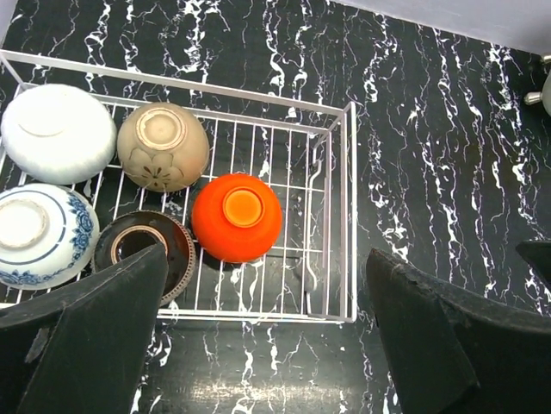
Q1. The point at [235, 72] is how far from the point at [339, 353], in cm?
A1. Roughly 44.5 cm.

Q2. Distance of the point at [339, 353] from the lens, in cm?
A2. Roughly 45.7 cm.

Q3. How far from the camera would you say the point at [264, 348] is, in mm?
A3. Roughly 437 mm.

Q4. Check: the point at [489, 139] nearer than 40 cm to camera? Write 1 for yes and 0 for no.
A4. 0

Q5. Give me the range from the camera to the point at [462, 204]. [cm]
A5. Roughly 56.8 cm.

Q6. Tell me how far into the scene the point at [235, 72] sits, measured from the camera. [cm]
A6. Roughly 53.4 cm.

